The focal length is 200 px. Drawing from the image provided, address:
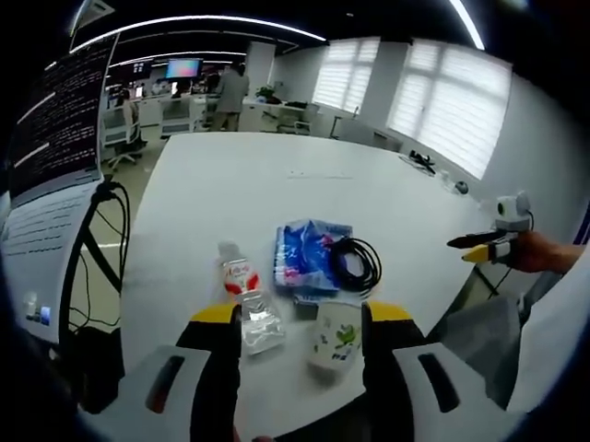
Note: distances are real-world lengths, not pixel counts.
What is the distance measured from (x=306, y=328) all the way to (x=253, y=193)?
1.190 feet

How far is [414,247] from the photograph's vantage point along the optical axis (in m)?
0.468

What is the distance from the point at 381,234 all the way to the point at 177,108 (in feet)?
8.598

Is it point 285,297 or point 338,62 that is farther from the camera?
point 338,62

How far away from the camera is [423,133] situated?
2.219 meters

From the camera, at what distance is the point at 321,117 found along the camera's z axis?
11.790 feet

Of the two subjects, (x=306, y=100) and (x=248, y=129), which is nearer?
(x=248, y=129)

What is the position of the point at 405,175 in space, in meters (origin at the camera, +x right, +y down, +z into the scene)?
(0.638, -0.272, 1.061)

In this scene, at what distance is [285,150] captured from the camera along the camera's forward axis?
0.844 metres

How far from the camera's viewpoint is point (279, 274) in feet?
0.945

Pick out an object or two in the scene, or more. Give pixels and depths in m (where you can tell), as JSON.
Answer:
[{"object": "monitor", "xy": [57, 120]}, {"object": "blue packet", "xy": [309, 250], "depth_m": 0.335}, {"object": "clear plastic bottle", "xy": [247, 296]}, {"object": "white table", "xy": [277, 175], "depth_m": 0.620}, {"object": "white cup", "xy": [334, 339], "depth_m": 0.186}, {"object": "coiled black cable", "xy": [355, 264]}]

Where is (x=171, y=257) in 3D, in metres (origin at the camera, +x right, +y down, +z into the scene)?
(-0.228, 0.067, 0.284)

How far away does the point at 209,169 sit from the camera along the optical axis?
56.2 cm

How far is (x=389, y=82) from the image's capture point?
2.449 m

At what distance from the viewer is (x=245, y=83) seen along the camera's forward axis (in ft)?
7.183

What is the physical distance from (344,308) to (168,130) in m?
2.743

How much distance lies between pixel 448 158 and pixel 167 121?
145.29 inches

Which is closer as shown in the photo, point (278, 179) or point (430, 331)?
point (430, 331)
